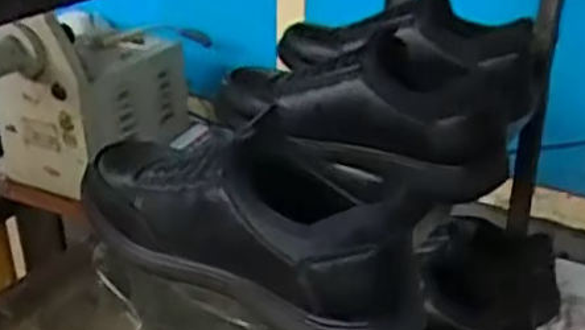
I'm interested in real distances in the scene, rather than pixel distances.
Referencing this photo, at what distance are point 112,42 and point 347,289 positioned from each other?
1224 millimetres

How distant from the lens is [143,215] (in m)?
0.508

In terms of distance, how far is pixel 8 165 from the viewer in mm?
1459

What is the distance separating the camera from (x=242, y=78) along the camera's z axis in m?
0.710

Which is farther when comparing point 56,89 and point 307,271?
point 56,89

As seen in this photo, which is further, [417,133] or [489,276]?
[489,276]

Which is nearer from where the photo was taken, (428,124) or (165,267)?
(165,267)

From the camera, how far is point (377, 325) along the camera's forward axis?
16.30 inches

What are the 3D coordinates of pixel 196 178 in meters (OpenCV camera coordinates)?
(-0.059, 0.009, 0.471)

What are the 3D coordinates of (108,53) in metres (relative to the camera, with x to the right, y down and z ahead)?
(-0.362, -0.220, 1.523)

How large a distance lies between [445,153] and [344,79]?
106mm

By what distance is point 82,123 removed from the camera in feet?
4.267

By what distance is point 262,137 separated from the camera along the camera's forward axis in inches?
17.77

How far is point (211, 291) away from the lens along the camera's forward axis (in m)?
0.488

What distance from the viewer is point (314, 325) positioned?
1.393 feet

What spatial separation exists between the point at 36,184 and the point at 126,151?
91.8cm

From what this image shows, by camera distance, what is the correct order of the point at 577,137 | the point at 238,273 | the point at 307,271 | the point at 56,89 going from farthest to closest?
the point at 56,89, the point at 577,137, the point at 238,273, the point at 307,271

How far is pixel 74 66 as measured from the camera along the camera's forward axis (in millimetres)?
1255

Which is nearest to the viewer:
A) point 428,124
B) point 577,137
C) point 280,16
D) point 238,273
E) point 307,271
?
point 307,271

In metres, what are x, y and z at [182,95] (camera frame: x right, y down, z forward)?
(-0.226, -0.143, 1.593)

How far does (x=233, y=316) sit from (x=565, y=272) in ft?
2.848

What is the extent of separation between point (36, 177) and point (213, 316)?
103.5cm

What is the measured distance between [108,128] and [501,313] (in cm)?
81.0
